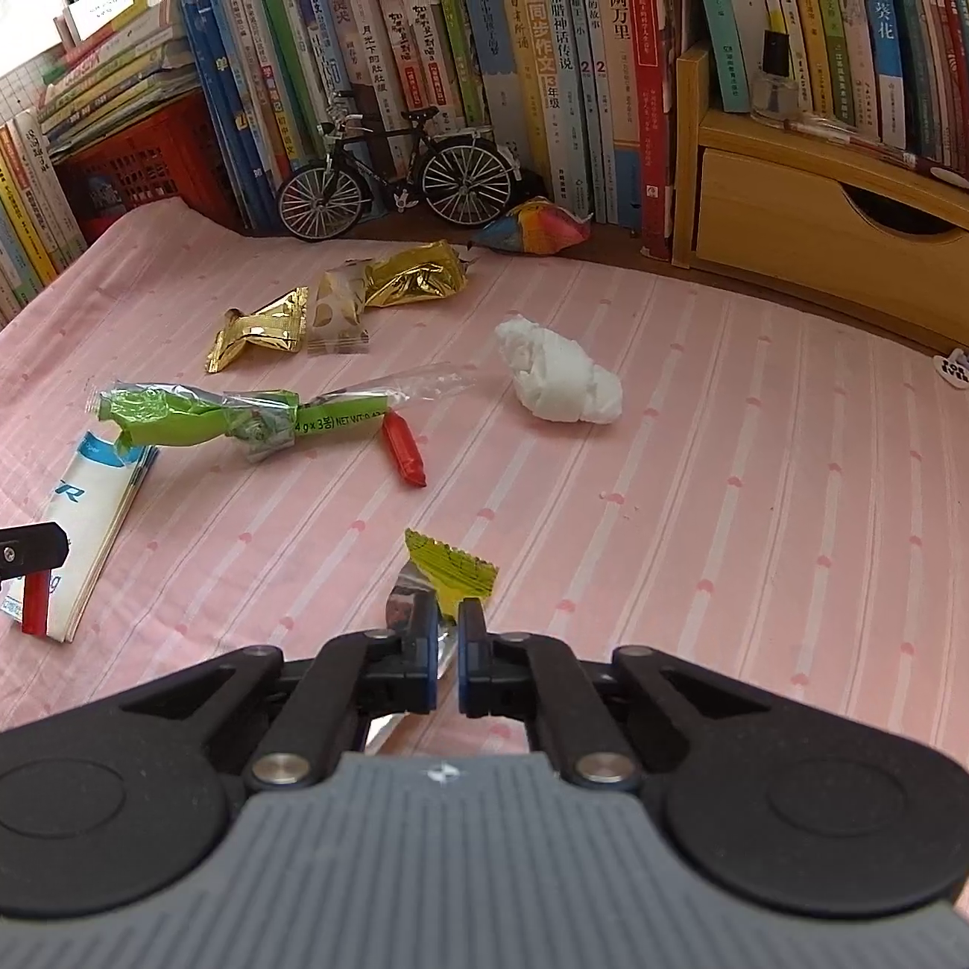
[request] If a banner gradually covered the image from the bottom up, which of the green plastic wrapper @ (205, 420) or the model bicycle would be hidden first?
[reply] The green plastic wrapper.
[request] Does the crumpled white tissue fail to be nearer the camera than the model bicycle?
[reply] No.
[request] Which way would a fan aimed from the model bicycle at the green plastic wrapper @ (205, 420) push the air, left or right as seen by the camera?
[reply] Left.
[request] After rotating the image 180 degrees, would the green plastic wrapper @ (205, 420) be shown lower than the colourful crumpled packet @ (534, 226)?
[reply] No.
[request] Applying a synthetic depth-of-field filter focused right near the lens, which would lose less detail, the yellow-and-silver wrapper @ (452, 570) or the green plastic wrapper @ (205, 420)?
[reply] The yellow-and-silver wrapper.
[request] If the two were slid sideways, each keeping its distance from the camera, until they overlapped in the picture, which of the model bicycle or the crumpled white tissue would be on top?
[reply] The crumpled white tissue.
